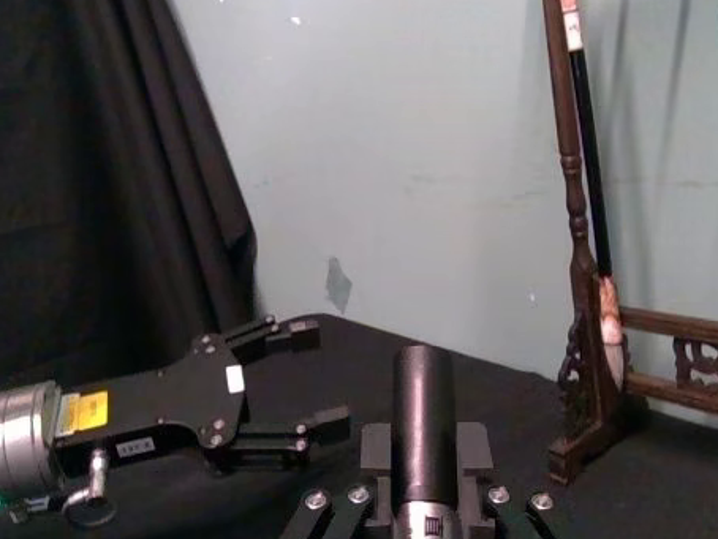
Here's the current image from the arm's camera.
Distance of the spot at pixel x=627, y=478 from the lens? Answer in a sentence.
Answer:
Its depth is about 39.4 cm.
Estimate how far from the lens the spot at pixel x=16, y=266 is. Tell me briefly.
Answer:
Maybe 87.4 cm.
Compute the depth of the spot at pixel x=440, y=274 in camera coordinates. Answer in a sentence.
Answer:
Its depth is about 62.9 cm.
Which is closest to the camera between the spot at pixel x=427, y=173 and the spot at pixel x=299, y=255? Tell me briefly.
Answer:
Closer: the spot at pixel x=427, y=173
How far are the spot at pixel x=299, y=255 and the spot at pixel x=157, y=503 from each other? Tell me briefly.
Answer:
Close to 43.4 cm.
